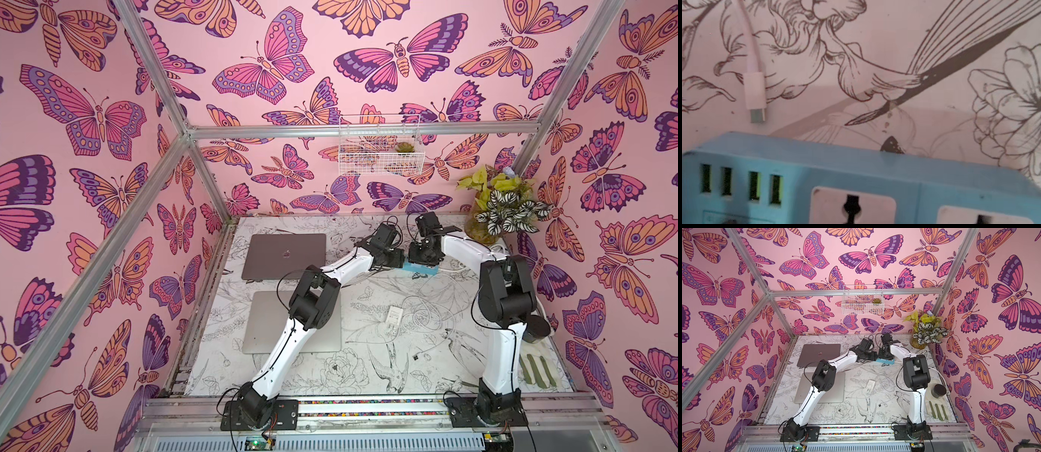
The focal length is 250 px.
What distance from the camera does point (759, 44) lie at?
0.126 m

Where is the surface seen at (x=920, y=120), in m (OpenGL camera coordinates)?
(0.028, -0.003, -0.127)

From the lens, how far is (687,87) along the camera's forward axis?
0.428 ft

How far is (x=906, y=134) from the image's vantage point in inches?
5.05

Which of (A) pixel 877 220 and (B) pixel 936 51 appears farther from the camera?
(B) pixel 936 51

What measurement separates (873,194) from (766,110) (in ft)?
0.227

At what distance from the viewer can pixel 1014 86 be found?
0.404ft

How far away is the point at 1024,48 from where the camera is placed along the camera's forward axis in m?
0.121

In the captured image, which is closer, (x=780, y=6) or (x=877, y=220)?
(x=877, y=220)

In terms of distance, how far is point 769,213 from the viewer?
103 millimetres

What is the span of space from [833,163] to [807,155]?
0.013m

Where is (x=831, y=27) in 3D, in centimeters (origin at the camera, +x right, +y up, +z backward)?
(-1.5, 3.9, -12.4)

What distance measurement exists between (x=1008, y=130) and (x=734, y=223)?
127mm

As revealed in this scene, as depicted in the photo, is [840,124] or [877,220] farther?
[840,124]

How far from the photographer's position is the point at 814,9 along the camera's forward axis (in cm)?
12.3

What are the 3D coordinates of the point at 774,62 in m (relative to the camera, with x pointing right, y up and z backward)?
(-0.045, 0.024, -0.127)

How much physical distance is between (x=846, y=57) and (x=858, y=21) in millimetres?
17

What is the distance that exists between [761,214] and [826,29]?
0.277 ft

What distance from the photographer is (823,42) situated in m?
0.125

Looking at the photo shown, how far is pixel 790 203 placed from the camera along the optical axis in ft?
0.336

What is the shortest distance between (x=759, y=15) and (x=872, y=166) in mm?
89
